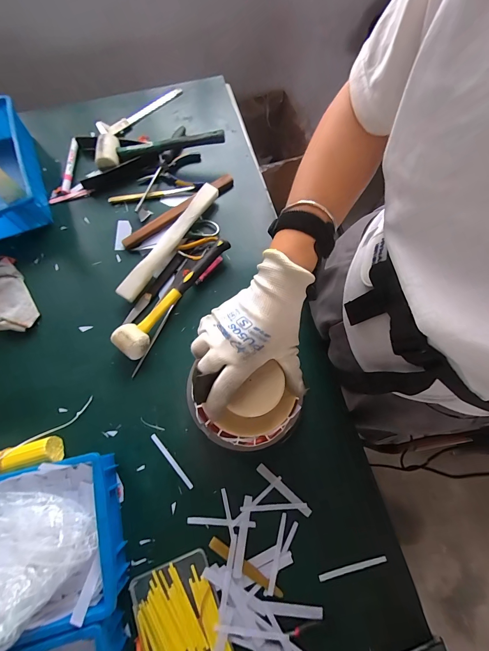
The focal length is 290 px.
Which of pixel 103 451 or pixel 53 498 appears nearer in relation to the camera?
pixel 53 498

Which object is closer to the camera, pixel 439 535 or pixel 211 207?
pixel 211 207

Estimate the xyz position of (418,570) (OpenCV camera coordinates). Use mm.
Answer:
(654, 925, 1111)

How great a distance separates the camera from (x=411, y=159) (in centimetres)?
20.7

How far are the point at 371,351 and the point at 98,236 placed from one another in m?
0.589

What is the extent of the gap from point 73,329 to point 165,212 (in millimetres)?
309

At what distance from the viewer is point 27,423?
0.530 meters

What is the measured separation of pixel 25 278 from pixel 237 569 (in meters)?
0.662

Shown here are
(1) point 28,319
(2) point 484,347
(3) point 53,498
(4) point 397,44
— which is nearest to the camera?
(2) point 484,347

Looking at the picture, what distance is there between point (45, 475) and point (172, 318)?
0.311 metres

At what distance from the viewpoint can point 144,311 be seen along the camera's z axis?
58.1cm

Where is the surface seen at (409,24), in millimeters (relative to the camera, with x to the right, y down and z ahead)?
(120, -220, 215)

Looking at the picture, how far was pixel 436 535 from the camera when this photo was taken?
118.5cm

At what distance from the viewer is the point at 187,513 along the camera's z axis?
48.4 cm

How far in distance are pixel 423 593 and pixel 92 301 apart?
1.505 meters

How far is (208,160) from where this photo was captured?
70.2 cm

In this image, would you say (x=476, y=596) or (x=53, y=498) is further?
(x=476, y=596)

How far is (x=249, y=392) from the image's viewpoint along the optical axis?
0.985ft

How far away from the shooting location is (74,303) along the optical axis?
59.0cm

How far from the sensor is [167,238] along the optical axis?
600mm

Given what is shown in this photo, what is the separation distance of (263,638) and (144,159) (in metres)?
0.902

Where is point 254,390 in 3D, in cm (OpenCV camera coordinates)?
(1.0, 6.7, 30.1)

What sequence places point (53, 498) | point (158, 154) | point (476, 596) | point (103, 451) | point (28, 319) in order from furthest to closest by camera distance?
1. point (476, 596)
2. point (158, 154)
3. point (28, 319)
4. point (103, 451)
5. point (53, 498)
